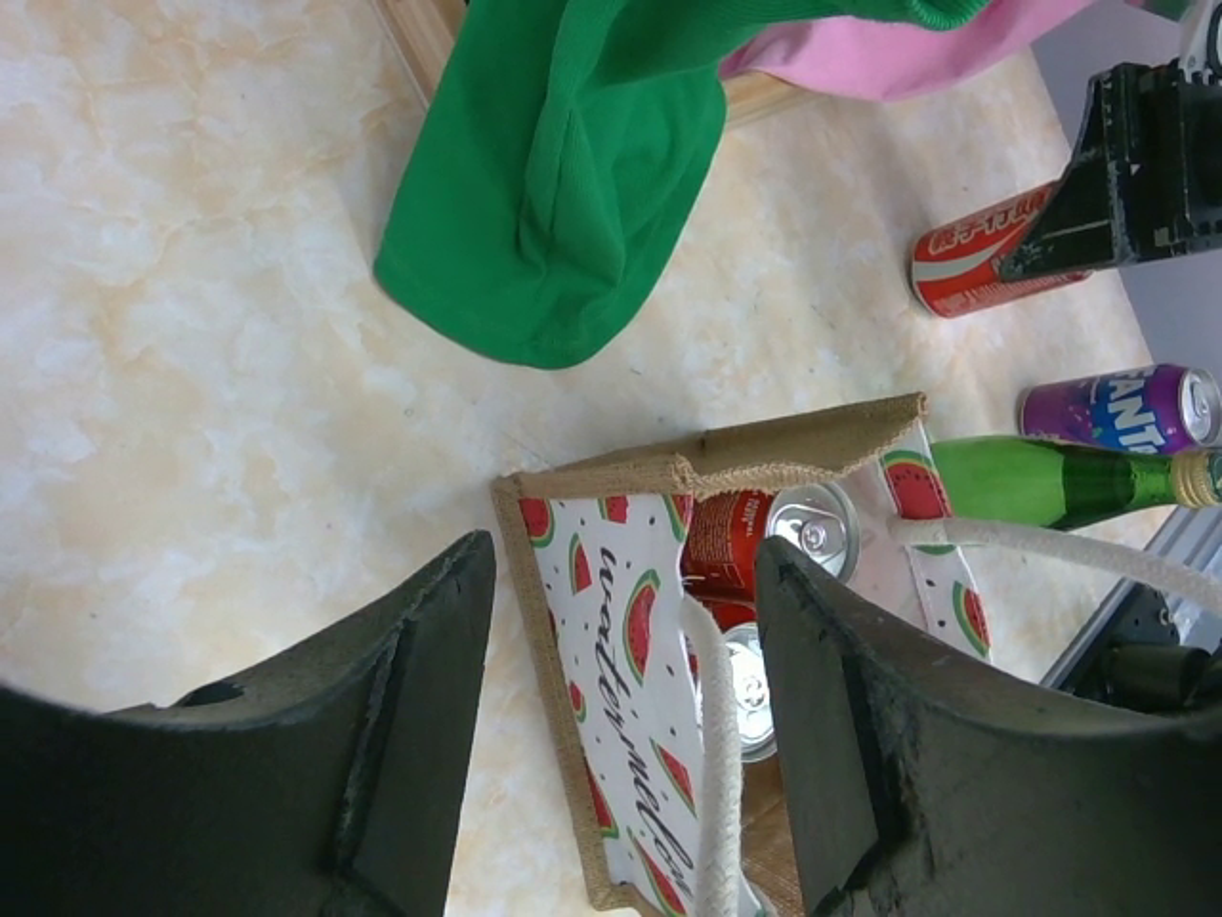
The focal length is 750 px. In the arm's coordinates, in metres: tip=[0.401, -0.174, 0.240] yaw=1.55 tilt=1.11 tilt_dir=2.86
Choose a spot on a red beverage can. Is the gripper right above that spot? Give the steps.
Red beverage can: pixel (812, 516)
Going straight down, the gripper lands at: (416, 576)
Offset right in the picture ≈ 0.144 m
Offset up in the picture ≈ 0.024 m
Picture right, in the arm's axes = (cos(yaw), sin(yaw)) = (cos(1.55), sin(1.55)) = (0.021, 1.000)
Picture up, in the arm's axes = (-sin(yaw), cos(yaw)) = (-1.000, 0.021)
Move = offset right * picture right + offset up * picture up = 0.144 * (0.021, 1.000) + 0.024 * (-1.000, 0.021) = (-0.021, 0.145) m
New position = tip + move = (0.401, -0.174) + (-0.021, 0.145) = (0.380, -0.029) m
Length of the move = sqrt((-0.021)^2 + 0.145^2) = 0.147 m
Lined up (within 0.02 m)? 0.147 >= 0.02, so no
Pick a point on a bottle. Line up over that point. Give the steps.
Bottle: pixel (1012, 478)
Going straight down, the gripper lands at: (416, 576)
Offset right in the picture ≈ 0.316 m
Offset up in the picture ≈ 0.055 m
Picture right, in the arm's axes = (cos(yaw), sin(yaw)) = (cos(1.55), sin(1.55)) = (0.021, 1.000)
Picture up, in the arm's axes = (-sin(yaw), cos(yaw)) = (-1.000, 0.021)
Move = offset right * picture right + offset up * picture up = 0.316 * (0.021, 1.000) + 0.055 * (-1.000, 0.021) = (-0.048, 0.317) m
New position = tip + move = (0.401, -0.174) + (-0.048, 0.317) = (0.353, 0.143) m
Length of the move = sqrt((-0.048)^2 + 0.317^2) = 0.321 m
Lined up before moving (within 0.02 m)? 0.321 >= 0.02, so no
